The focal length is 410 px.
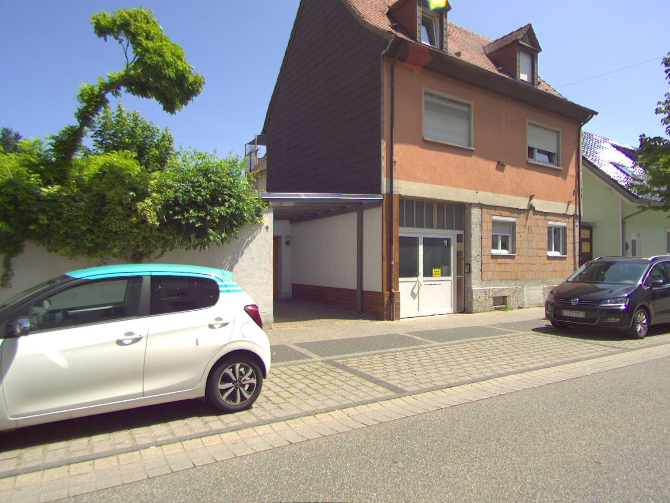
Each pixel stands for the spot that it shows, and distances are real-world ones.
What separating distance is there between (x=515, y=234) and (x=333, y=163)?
6.67 meters

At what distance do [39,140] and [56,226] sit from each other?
1881 mm

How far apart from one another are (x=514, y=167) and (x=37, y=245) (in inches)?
534

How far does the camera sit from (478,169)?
1306 cm

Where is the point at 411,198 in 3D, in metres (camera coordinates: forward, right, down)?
(11.84, 2.15, -1.44)

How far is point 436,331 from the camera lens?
895cm

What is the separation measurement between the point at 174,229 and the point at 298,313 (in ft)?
13.2

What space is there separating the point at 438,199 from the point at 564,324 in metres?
4.63

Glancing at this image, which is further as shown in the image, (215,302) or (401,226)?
(401,226)

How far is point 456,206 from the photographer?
42.7 ft

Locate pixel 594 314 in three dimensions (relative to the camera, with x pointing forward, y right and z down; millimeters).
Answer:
(8956, 5442, 1265)

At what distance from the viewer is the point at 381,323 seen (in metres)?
9.78

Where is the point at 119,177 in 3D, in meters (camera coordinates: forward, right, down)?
(7.28, -3.91, -1.28)

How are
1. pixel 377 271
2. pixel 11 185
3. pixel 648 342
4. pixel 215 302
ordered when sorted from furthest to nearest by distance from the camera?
pixel 377 271 → pixel 648 342 → pixel 11 185 → pixel 215 302

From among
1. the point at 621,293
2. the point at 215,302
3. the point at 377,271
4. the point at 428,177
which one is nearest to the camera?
the point at 215,302

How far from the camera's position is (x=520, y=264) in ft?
47.0

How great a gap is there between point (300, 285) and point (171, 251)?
6643mm

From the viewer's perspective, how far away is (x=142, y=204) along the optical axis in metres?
7.10

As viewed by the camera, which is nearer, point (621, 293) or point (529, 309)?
point (621, 293)

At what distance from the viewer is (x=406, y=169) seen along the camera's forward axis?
37.3ft

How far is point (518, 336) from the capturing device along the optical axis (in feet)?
28.0

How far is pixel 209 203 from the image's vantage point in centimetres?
773
